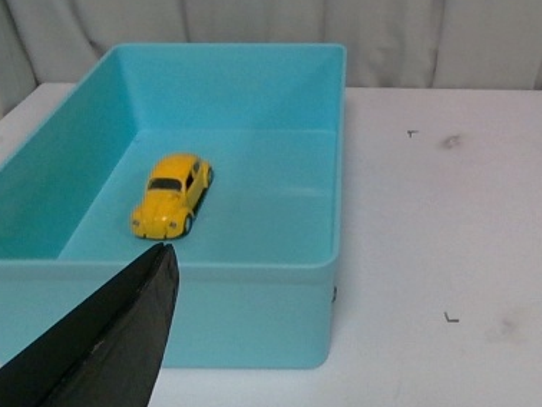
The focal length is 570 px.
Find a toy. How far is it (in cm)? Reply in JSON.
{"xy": [179, 179], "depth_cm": 46.8}
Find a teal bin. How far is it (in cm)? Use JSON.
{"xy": [42, 234], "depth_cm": 43.1}
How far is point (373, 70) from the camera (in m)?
0.663
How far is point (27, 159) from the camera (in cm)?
41.9
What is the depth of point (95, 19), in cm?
64.1
